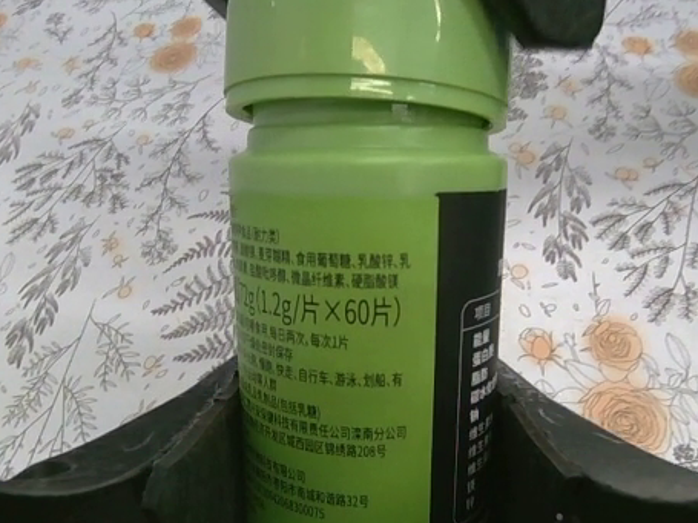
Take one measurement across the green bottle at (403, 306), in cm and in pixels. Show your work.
Actual size ≈ 4.4 cm
Endpoints: (237, 306), (499, 306)
Apparent size = 499 − 237 = 262 px
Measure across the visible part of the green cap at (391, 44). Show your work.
Actual size ≈ 4.4 cm
Endpoints: (227, 37), (508, 49)
Apparent size = √((508 − 227)² + (49 − 37)²) = 281 px
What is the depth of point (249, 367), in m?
0.10
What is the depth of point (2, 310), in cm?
36.9
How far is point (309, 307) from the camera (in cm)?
9.0
